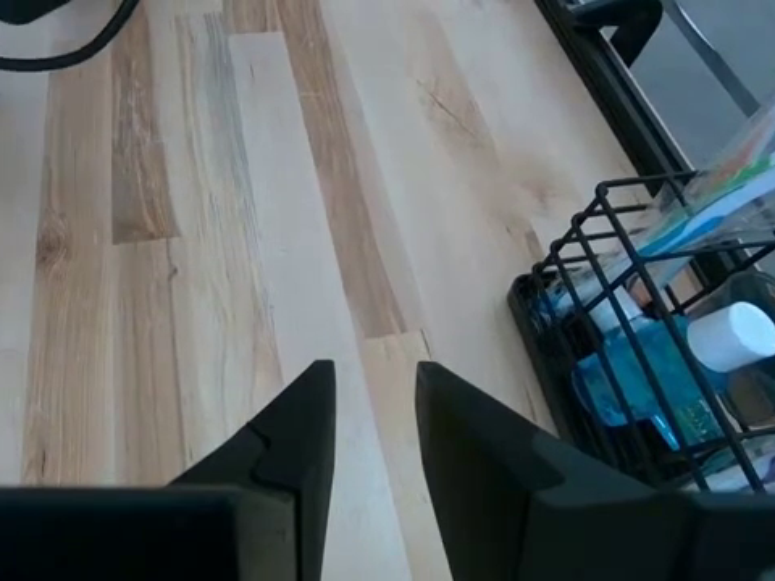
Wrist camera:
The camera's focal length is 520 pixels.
Input: If I poke the white cap at (733, 336) on its left side, will it slide toward the centre of the photo?
Output: no
Input: Pushing the white cap at (733, 336) from its left side in the image, would it travel toward the middle or the edge of the photo?
Output: the edge
